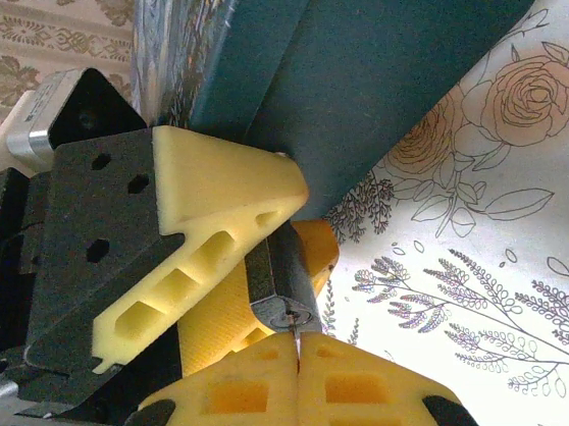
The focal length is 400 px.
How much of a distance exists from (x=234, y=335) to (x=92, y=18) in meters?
0.639

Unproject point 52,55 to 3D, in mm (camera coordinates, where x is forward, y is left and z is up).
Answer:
(575, 338, 230)

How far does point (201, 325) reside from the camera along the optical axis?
12.4cm

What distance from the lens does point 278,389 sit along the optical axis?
68 mm

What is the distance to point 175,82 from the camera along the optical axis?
123 mm

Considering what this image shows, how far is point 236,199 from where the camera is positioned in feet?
0.297

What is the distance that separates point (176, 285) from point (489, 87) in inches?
4.38

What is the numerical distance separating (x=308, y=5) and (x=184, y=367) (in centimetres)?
10.5

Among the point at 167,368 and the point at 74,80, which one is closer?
the point at 167,368

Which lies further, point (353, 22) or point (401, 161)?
point (401, 161)

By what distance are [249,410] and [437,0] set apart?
95 mm

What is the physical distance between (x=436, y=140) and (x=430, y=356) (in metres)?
0.078

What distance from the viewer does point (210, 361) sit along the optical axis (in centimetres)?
12.1

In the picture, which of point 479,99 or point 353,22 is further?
point 479,99

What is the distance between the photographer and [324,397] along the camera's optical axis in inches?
2.58

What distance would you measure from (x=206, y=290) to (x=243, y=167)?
0.032 meters

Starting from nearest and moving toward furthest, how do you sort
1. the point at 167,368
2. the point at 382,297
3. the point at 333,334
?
the point at 167,368
the point at 382,297
the point at 333,334

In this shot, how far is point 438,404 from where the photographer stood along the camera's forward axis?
6.2 cm

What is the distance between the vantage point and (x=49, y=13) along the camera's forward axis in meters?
0.566

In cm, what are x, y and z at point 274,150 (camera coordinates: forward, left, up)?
(11.8, 0.3, 1.9)

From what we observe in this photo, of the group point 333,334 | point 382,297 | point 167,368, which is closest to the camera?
point 167,368

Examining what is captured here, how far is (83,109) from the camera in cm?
15.2

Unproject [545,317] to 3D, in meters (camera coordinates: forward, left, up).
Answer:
(0.111, -0.074, -0.030)
